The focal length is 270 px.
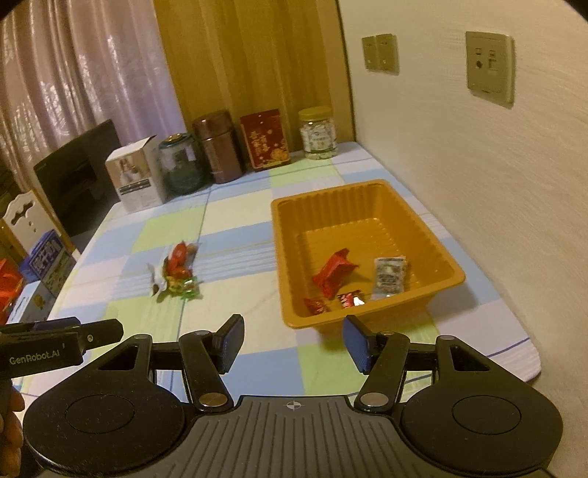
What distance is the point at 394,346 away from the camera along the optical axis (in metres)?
0.083

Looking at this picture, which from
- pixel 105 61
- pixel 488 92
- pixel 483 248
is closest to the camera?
pixel 488 92

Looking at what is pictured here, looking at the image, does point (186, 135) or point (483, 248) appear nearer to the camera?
point (483, 248)

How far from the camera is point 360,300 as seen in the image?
34.2cm

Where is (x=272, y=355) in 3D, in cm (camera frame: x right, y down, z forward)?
(-2.5, 12.4, 32.3)

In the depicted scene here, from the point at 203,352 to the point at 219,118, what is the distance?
0.706m

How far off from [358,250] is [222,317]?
0.237 m

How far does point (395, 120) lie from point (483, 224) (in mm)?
321

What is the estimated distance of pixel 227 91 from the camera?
672 mm

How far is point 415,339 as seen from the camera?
0.298 m

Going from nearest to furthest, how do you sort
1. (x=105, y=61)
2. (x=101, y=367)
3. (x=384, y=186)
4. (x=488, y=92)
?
1. (x=101, y=367)
2. (x=488, y=92)
3. (x=384, y=186)
4. (x=105, y=61)

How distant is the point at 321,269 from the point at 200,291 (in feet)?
0.659

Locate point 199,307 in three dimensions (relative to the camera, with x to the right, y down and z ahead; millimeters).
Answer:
(-145, 82, 407)

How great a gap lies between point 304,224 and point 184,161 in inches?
16.80

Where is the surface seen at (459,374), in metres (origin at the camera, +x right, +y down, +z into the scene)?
(0.046, 0.033, 0.061)

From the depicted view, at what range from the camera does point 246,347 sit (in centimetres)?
33.8

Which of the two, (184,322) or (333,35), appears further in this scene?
(333,35)

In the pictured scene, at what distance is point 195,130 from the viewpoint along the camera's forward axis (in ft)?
2.182

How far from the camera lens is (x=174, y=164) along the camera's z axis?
0.683 meters

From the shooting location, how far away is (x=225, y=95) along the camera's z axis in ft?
2.224

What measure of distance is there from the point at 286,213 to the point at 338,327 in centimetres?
23.9

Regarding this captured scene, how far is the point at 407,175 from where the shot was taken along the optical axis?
549 mm

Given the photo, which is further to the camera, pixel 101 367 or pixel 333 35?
pixel 333 35
